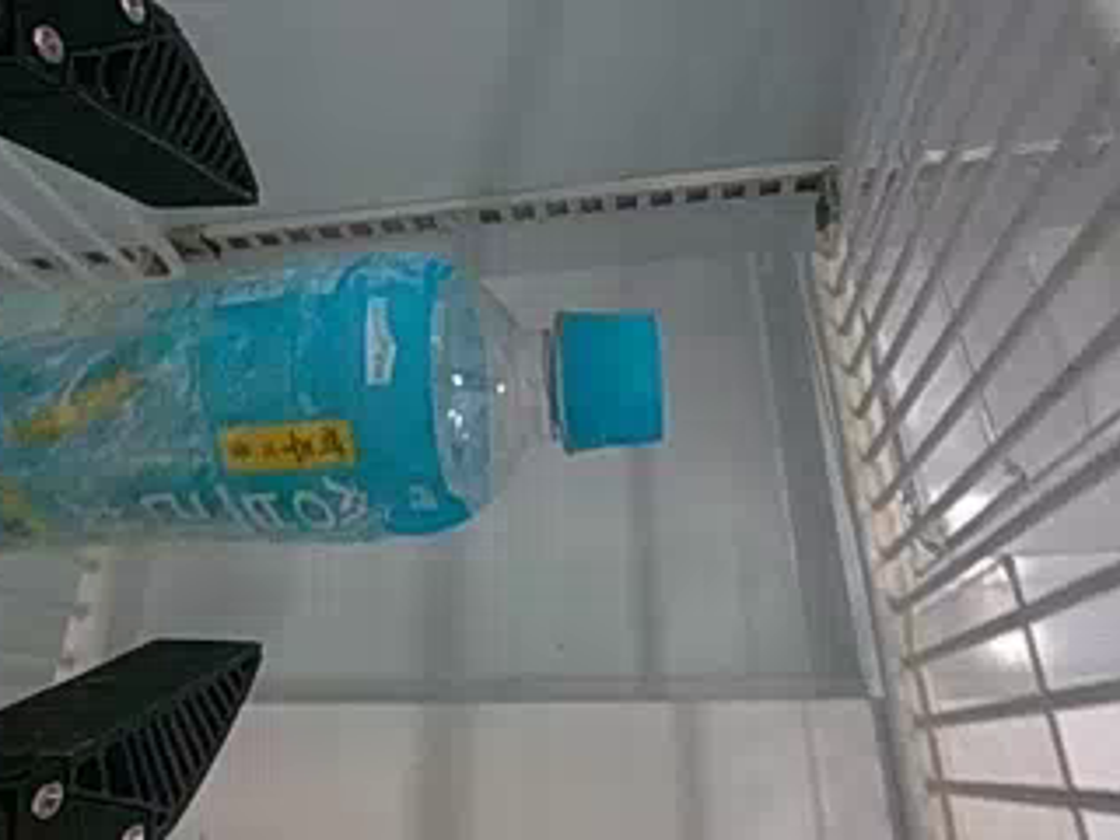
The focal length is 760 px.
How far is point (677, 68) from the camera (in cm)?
25.1
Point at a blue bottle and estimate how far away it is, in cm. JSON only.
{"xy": [316, 400], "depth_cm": 15.0}
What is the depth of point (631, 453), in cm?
31.1
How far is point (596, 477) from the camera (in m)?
0.309
